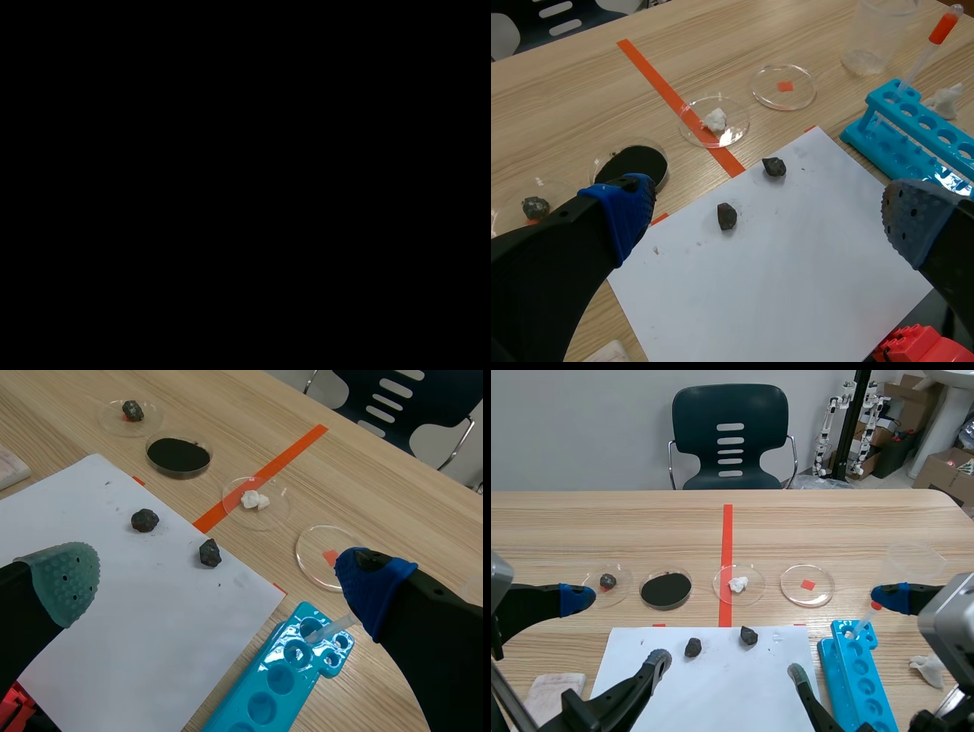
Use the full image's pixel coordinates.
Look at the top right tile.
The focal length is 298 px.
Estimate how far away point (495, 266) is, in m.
0.055
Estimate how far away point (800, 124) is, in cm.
38.7
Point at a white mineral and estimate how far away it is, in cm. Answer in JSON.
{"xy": [715, 120], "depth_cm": 36.9}
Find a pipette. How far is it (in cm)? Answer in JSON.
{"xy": [929, 49], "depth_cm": 26.4}
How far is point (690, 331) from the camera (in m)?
0.256
